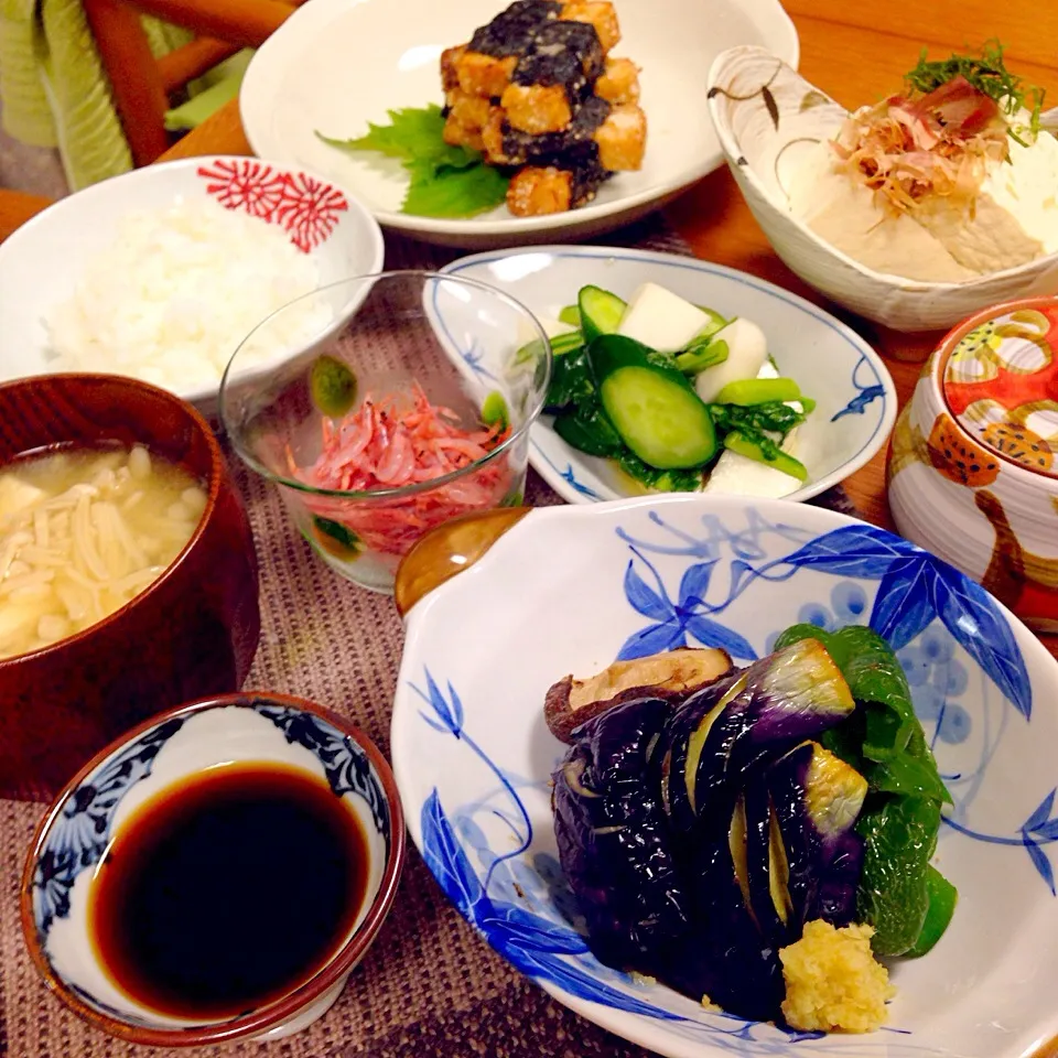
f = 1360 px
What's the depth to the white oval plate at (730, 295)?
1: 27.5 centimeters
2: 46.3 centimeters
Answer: 2
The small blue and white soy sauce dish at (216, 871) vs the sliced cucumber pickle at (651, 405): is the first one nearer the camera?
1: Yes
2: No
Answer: 1
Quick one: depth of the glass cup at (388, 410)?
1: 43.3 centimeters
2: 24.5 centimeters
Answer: 1
